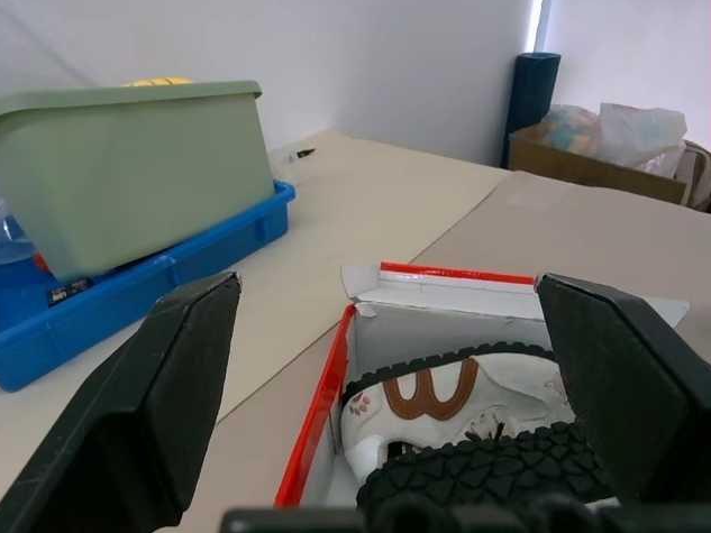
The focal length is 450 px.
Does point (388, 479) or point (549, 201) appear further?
point (549, 201)

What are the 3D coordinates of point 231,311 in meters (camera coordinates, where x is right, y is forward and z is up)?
(-0.028, 0.099, -0.010)

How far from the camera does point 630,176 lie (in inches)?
43.86

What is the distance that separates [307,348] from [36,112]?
29.4cm

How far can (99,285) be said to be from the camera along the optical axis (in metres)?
0.385

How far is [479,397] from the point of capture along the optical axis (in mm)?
274

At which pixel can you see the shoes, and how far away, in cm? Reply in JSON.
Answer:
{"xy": [433, 401], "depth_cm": 27.0}

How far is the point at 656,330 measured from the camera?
69mm

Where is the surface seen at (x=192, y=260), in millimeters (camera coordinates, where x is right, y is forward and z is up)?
(-166, 448, 6)

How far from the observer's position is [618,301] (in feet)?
0.243

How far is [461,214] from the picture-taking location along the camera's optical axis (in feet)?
1.916

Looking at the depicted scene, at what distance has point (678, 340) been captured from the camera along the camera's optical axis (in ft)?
0.219

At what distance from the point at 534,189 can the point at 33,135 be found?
23.42 inches

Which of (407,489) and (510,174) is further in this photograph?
(510,174)

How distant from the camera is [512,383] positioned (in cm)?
27.7

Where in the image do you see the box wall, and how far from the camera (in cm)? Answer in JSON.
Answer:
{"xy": [316, 423], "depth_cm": 23.3}

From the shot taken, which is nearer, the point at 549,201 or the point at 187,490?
the point at 187,490

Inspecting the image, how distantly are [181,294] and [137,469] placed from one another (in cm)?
3.1

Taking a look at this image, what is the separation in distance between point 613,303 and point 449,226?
49.5 cm
